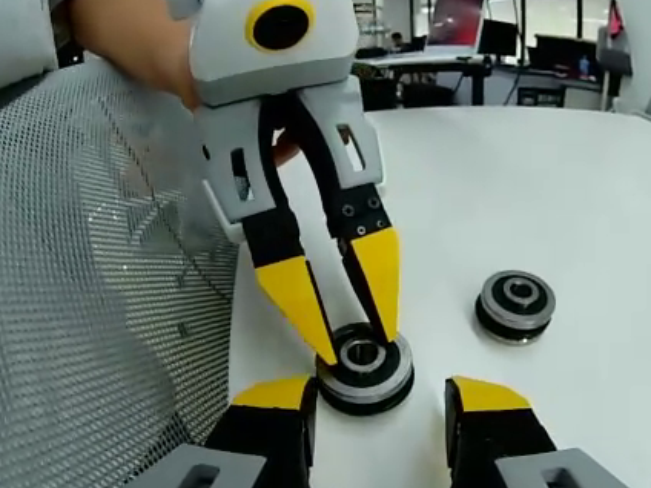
If I'm looking through this camera, how far away is the spot at (614, 23)? Answer in centimetres. Roughly is fine. Say it as you would aloud.
=> one hundred seventeen centimetres
Depth difference? the spot at (553, 95) vs. the spot at (427, 431). Answer in centimetres. Roughly is fine. Say it as you would aloud.
=> one hundred forty-four centimetres
Not the pixel distance, the real one: how far is the spot at (553, 95) from the spot at (614, 23)? Answer in centimetres. Roughly is fine. Say it as you would aloud.
=> eighty-eight centimetres
